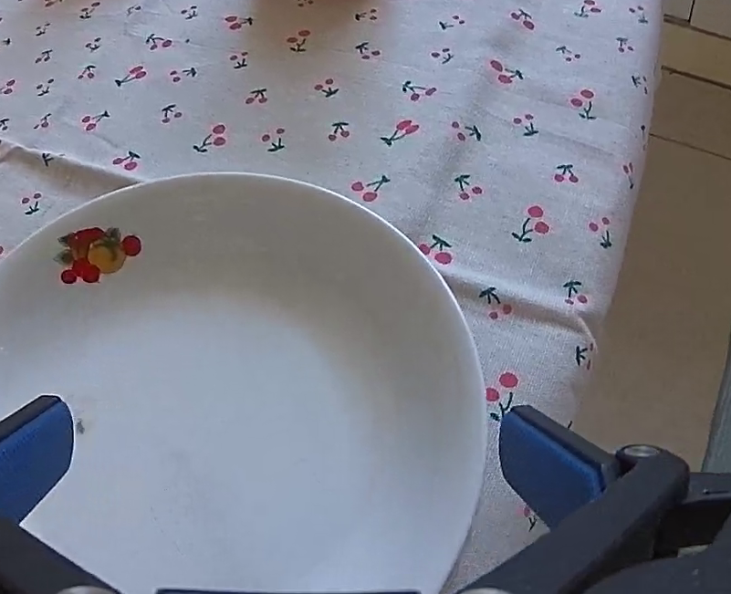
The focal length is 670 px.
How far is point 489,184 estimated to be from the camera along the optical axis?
0.919 ft

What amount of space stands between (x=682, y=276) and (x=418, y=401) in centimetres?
78.9

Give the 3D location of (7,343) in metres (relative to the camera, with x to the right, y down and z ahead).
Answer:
(-0.128, 0.019, 0.222)

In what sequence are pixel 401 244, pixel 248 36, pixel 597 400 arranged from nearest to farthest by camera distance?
pixel 401 244
pixel 248 36
pixel 597 400

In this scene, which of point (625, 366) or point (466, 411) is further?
point (625, 366)

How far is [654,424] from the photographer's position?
77.8 cm

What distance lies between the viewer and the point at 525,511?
21.3 centimetres

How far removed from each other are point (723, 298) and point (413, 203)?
744mm

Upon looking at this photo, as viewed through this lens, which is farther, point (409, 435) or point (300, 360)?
point (300, 360)

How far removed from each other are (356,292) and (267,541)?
8.8 cm

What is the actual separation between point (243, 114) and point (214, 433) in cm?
16.0

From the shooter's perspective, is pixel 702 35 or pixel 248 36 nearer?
pixel 248 36

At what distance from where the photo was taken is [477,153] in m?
0.29

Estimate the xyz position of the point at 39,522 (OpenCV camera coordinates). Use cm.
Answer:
(-11.2, 8.2, 21.1)

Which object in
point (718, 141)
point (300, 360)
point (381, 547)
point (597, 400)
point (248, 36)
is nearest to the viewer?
point (381, 547)

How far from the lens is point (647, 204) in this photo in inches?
36.75

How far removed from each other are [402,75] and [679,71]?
0.95 meters

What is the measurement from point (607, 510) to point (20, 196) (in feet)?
1.00

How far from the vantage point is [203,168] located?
299 mm

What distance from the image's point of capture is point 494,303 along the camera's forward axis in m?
0.25

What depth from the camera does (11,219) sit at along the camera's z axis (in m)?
0.29

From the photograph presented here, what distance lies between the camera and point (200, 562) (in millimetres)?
203

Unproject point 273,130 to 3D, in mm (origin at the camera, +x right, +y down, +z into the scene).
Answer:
(-42, -77, 306)
